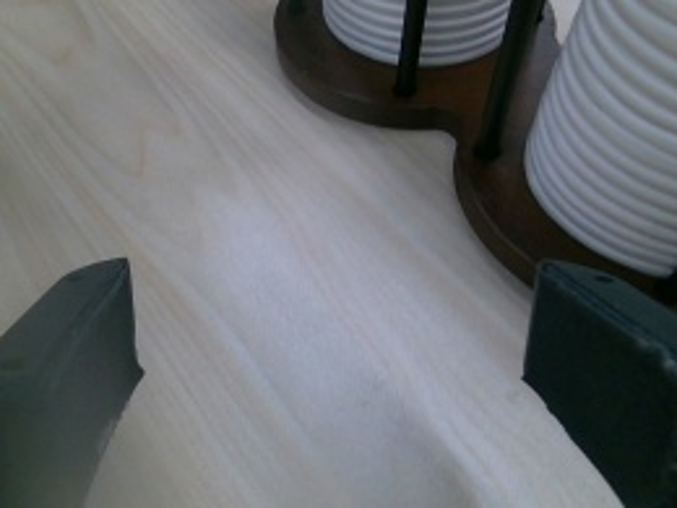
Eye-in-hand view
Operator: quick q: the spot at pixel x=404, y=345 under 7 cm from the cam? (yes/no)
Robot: no
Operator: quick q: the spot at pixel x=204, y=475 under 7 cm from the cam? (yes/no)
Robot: no
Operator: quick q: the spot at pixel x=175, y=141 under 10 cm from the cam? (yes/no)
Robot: no
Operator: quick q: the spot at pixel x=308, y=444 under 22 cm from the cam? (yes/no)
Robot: yes
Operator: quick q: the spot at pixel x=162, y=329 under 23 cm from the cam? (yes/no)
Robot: yes
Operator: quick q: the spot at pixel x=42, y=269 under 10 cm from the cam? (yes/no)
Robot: no
